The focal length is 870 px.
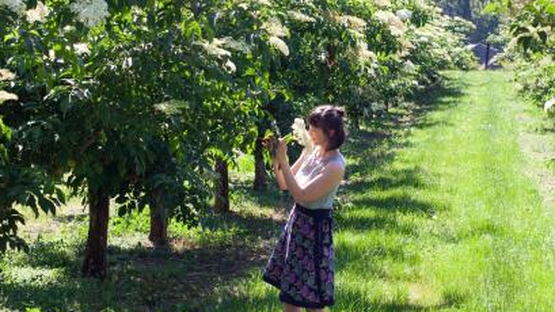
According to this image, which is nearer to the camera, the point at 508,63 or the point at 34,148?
the point at 34,148

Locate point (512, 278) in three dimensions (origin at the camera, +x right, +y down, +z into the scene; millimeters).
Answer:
(2411, 1263, 8835)

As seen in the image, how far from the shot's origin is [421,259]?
997 cm

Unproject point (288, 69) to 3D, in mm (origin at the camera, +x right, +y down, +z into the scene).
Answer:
(165, -1303, 13147)

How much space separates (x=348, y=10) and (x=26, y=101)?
23.5 feet

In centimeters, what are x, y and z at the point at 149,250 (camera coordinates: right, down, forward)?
(-156, 116, 1077)

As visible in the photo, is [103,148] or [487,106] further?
[487,106]

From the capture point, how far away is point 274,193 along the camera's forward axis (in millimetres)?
15546

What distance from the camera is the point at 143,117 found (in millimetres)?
6346

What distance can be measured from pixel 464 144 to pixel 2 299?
17.2m

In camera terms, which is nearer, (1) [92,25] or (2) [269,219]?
(1) [92,25]

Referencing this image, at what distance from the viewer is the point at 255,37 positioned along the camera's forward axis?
628cm

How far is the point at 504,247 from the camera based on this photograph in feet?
34.2

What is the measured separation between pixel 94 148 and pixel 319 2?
228 inches

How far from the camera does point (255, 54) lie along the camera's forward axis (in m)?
6.47

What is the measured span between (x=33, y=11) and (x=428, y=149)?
18.3 metres

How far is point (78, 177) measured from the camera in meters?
7.61

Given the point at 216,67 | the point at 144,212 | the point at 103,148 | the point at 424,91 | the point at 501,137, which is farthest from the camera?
the point at 424,91

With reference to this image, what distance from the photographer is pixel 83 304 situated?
8.12m

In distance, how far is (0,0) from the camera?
412 cm

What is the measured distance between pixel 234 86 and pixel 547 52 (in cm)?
528

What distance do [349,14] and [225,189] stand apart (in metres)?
3.31

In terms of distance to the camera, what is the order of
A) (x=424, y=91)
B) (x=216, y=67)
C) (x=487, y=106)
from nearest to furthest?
(x=216, y=67)
(x=487, y=106)
(x=424, y=91)
